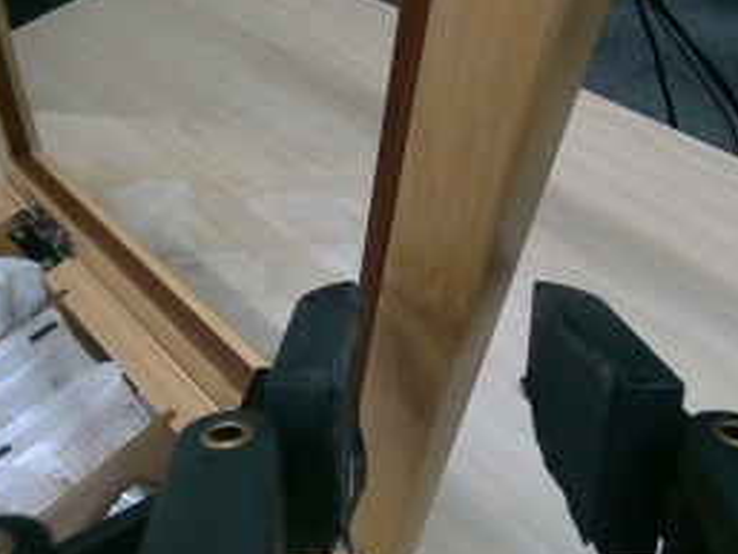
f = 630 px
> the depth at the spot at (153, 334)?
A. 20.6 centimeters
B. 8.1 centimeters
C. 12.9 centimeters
A. 20.6 centimeters
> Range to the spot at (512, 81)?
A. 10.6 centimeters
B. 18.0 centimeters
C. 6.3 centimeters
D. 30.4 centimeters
C. 6.3 centimeters
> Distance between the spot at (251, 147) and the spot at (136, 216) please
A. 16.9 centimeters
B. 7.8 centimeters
B. 7.8 centimeters
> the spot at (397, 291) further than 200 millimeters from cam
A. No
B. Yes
A. No
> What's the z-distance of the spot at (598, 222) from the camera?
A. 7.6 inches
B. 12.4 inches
B. 12.4 inches
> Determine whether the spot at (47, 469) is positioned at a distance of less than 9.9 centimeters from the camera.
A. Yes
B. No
B. No
